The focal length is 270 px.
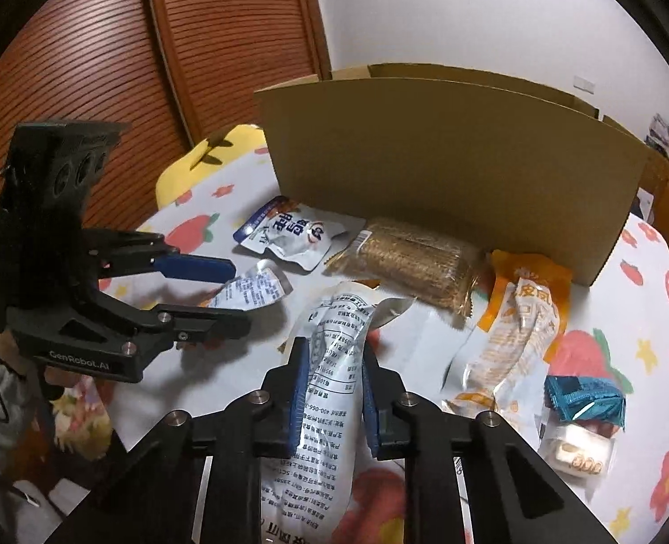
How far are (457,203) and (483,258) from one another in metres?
0.043

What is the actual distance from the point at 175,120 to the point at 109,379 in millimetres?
842

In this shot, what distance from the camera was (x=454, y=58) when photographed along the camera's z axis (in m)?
1.306

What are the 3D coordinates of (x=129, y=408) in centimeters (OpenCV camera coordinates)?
(-14.0, 9.3, 13.0)

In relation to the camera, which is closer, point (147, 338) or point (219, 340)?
point (147, 338)

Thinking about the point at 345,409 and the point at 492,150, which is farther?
the point at 492,150

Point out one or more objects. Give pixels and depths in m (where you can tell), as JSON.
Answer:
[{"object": "small white sweet", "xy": [579, 452]}, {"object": "small silver packet", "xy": [255, 288], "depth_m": 0.158}, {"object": "orange-and-white packet", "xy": [521, 328], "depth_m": 0.122}, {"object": "box", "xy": [450, 168], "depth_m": 0.158}, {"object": "long white pouch", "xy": [339, 319], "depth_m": 0.125}, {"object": "blue-and-white pouch", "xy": [290, 234], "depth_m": 0.208}]

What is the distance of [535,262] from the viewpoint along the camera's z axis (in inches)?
6.01

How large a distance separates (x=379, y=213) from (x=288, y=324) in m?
0.117

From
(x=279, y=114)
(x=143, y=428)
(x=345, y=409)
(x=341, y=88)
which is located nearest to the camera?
(x=345, y=409)

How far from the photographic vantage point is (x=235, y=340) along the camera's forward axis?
16.4 cm

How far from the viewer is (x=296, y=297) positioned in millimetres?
184

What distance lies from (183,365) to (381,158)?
19.8 cm

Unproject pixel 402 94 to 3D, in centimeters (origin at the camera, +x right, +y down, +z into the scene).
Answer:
(4.2, -10.8, 13.8)

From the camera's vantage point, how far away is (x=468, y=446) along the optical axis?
0.204ft

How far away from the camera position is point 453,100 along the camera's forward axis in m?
0.124

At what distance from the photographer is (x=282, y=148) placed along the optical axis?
22.5 cm

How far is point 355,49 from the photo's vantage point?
158.8cm
